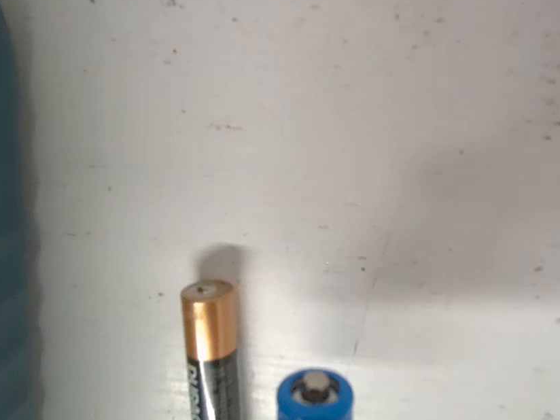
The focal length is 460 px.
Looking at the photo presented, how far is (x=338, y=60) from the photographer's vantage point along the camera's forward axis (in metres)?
0.11

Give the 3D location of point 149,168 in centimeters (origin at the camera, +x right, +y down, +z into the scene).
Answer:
(-3.4, -1.0, 12.1)

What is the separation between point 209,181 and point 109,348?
5.6 cm

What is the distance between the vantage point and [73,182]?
0.408 ft

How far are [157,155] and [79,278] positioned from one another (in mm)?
41

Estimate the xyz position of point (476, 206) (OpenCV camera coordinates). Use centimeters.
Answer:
(5.0, -0.1, 11.4)

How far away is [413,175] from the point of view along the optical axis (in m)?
0.11

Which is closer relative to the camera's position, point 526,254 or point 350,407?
point 350,407

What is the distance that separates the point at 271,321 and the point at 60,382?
2.67 inches

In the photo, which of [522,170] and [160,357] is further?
[160,357]

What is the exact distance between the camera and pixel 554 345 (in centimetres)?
11.9

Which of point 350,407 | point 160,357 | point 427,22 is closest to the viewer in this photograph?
point 350,407

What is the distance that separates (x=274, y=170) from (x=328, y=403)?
0.187 ft

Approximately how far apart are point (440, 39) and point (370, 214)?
0.04m

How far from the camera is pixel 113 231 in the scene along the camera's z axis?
126mm

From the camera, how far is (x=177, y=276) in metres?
0.13

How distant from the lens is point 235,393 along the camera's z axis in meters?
0.12

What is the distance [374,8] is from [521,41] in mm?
35

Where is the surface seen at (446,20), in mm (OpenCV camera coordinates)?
(39, -41, 106)

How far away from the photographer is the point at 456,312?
0.395 ft

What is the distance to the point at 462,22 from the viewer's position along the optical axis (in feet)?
0.35

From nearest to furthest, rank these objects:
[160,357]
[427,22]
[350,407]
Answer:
[350,407] < [427,22] < [160,357]
